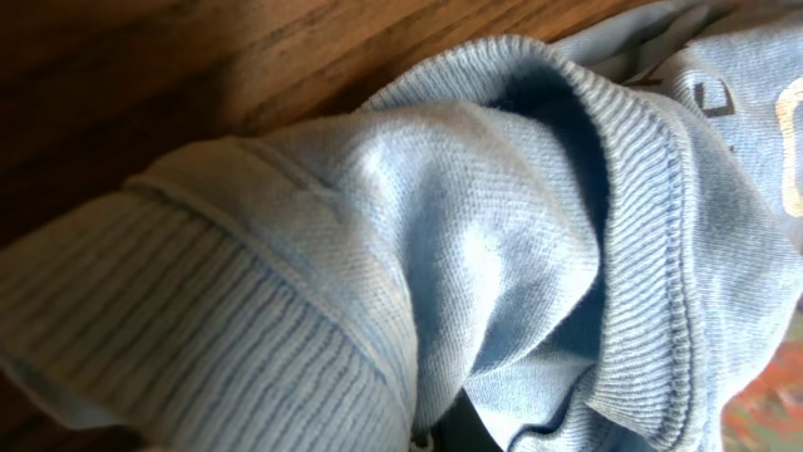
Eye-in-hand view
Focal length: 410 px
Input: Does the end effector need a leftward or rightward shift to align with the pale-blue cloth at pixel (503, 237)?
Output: right
